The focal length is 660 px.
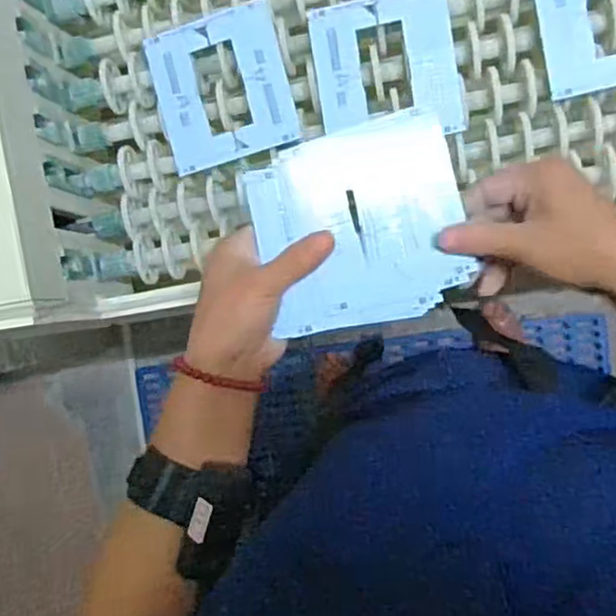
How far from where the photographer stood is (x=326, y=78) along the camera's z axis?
1.677 ft

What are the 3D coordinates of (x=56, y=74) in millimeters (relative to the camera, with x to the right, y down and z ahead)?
(-203, -187, 547)

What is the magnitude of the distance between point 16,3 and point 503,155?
1.241 ft

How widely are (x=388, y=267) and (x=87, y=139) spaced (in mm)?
301

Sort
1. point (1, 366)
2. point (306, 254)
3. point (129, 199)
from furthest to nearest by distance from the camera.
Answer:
1. point (1, 366)
2. point (129, 199)
3. point (306, 254)

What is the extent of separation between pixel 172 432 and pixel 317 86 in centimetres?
28.0

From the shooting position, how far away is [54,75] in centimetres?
54.5

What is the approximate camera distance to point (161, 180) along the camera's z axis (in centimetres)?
54.9

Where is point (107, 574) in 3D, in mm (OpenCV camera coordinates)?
(-120, 159, 383)

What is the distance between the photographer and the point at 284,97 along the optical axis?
51.7 centimetres

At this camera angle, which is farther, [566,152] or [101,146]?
[101,146]

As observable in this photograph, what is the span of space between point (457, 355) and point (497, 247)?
0.330 feet

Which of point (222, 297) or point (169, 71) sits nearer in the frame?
point (222, 297)

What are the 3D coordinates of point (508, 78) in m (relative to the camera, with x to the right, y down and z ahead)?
(0.149, -0.169, 0.506)

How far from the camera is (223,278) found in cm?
43.0

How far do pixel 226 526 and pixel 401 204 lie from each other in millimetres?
226

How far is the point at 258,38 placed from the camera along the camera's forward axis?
0.517 m

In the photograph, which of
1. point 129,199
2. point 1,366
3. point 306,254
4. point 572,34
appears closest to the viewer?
point 306,254

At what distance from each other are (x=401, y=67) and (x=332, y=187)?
13.9 cm

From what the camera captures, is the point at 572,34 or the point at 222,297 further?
the point at 572,34

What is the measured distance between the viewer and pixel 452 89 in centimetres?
49.7

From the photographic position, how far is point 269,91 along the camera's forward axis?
1.698 ft

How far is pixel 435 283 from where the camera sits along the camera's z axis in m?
0.428
